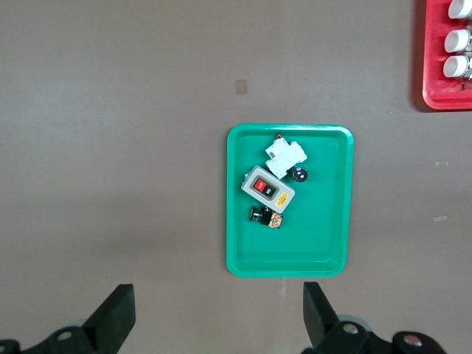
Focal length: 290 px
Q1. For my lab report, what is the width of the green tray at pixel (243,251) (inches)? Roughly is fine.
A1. 10 inches

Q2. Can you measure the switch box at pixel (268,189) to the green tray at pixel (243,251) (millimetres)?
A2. 164 millimetres

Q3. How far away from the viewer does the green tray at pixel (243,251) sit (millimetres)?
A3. 639 millimetres

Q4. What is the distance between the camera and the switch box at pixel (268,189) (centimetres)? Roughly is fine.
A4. 57 centimetres

